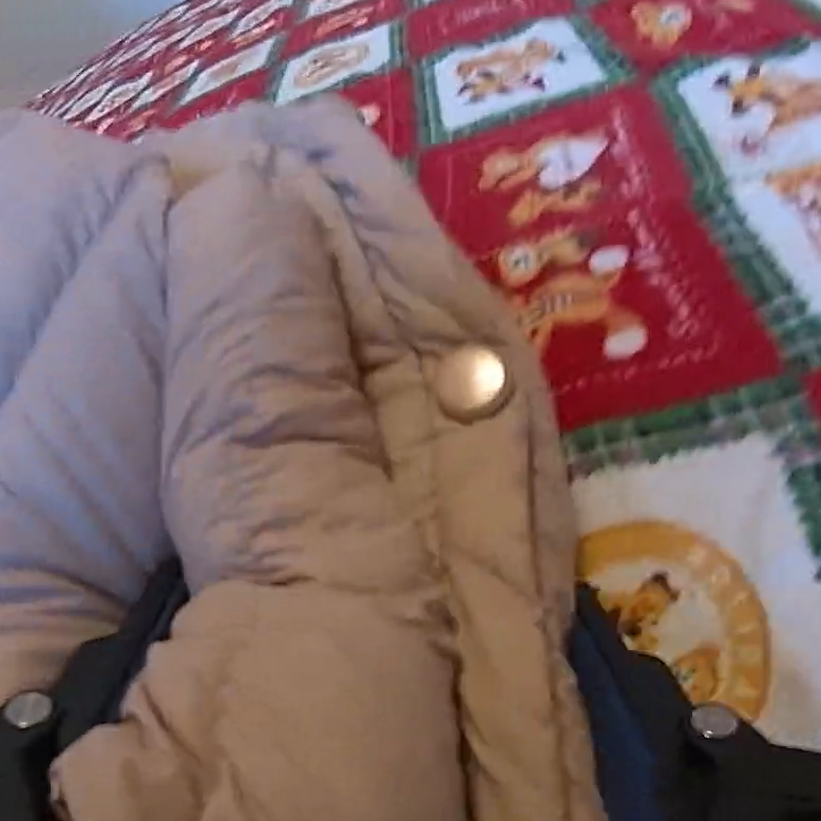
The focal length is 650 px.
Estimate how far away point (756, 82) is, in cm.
16.7
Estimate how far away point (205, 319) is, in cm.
11.1
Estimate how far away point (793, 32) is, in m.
0.174
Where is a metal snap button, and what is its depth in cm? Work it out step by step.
Position in the image: (471, 373)
Edge pixels: (435, 393), (512, 371)
Apparent size = sqrt((512 - 435)**2 + (393 - 371)**2) = 80 px
True size ~ 1.4 cm
Distance from the camera = focal length * true size / apparent size = 650 * 1.4 / 80 = 11.4 cm
